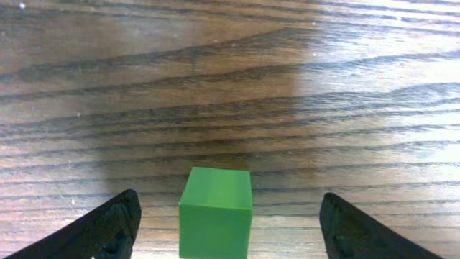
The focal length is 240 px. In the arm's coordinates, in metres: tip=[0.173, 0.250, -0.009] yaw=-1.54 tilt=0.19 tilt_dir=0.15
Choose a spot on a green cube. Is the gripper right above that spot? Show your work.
Green cube: pixel (216, 213)
Going straight down, the gripper lands at: (229, 204)
Error right in the picture: about -0.004 m
Error up in the picture: about 0.008 m (measured parallel to the ground, though from here the point appears below the landing spot)
Picture right, in the arm's axes = (cos(yaw), sin(yaw)) = (cos(-1.54), sin(-1.54)) = (0.031, -1.000)
Picture up, in the arm's axes = (-sin(yaw), cos(yaw)) = (1.000, 0.031)
Move = error right * picture right + error up * picture up = -0.004 * (0.031, -1.000) + 0.008 * (1.000, 0.031) = (0.008, 0.004) m
New position = tip + move = (0.173, 0.250) + (0.008, 0.004) = (0.181, 0.254) m
Distance to move = sqrt(0.008^2 + 0.004^2) = 0.009 m
Lined up (within 0.02 m)? 0.009 < 0.02, so yes
